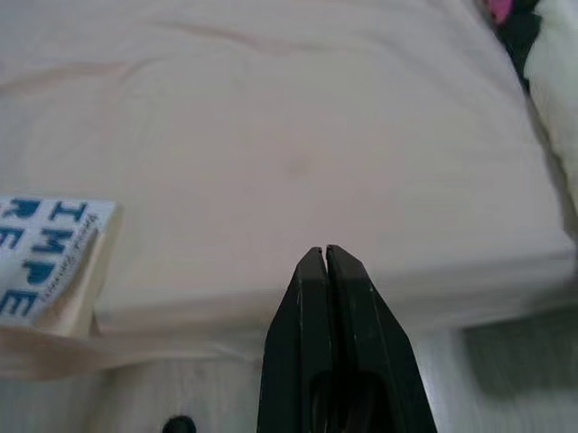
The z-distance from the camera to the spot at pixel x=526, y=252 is 33.4cm.
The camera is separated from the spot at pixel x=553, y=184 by 34.8cm.
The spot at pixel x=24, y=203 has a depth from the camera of 43.0cm.
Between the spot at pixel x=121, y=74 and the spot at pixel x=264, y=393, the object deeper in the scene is the spot at pixel x=121, y=74.
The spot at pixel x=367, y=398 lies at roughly 6.7cm from the camera.
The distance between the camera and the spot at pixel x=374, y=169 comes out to 38.5cm.
